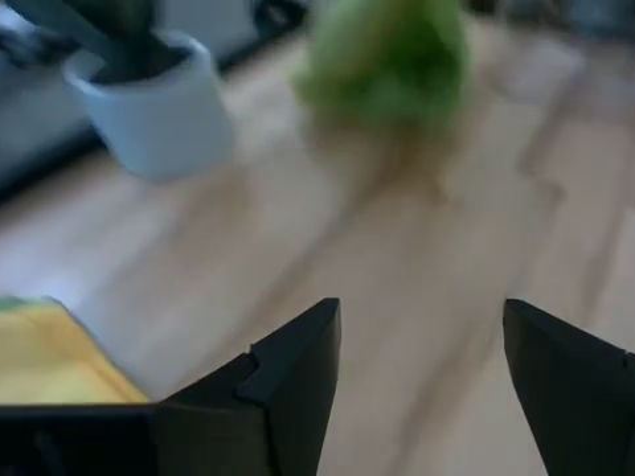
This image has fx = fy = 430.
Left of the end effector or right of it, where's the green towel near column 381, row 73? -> left
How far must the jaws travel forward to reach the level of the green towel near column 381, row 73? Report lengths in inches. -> 11.2 inches
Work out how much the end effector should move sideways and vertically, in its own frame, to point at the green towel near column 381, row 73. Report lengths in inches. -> 0.5 inches to the left / 2.6 inches up
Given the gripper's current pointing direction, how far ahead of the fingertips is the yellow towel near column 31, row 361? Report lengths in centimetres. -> 7.0 centimetres
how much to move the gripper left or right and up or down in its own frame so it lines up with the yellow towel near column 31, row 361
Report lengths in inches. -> 6.9 inches to the left / 2.6 inches down
